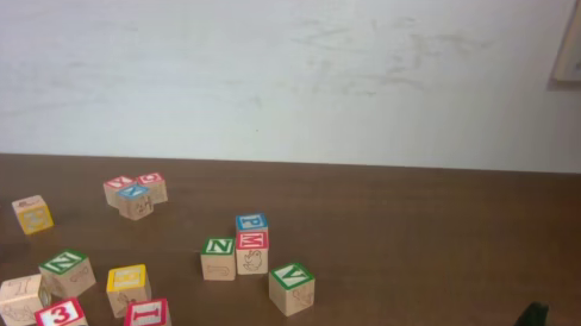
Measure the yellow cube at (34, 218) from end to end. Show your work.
Real span ≈ 4.0 cm
Edges: (27, 198), (39, 230)
Span in pixels = √((39 - 27)² + (230 - 198)²) = 34 px
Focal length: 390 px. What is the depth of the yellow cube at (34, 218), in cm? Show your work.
Depth = focal length · real span / span in pixels = 390 · 4.0 / 34 = 45.9 cm
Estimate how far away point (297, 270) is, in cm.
34.0
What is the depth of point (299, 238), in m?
0.439
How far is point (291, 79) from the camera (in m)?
0.563
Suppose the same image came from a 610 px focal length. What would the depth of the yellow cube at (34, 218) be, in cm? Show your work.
Depth = focal length · real span / span in pixels = 610 · 4.0 / 34 = 71.8 cm
